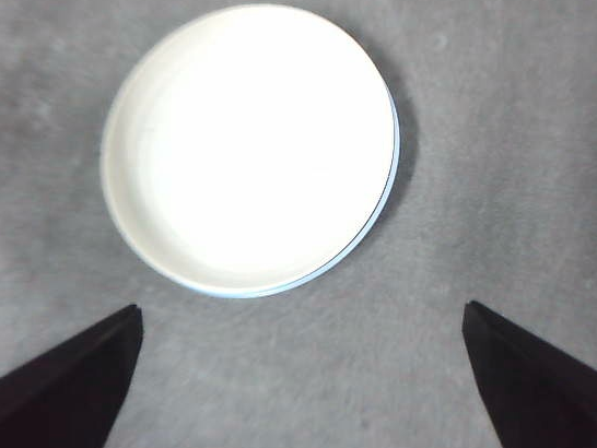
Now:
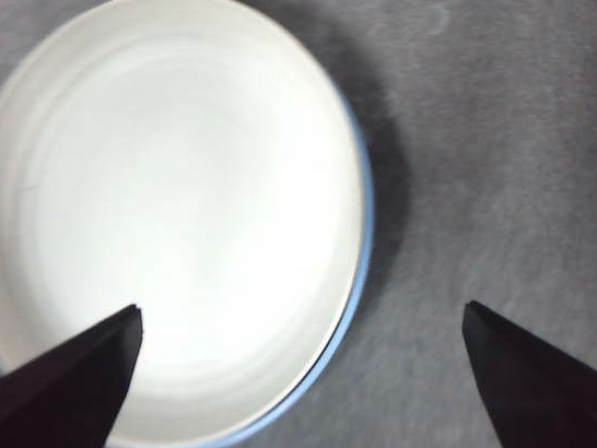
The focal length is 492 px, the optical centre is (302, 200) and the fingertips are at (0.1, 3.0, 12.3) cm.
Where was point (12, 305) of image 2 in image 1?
[133, 208]
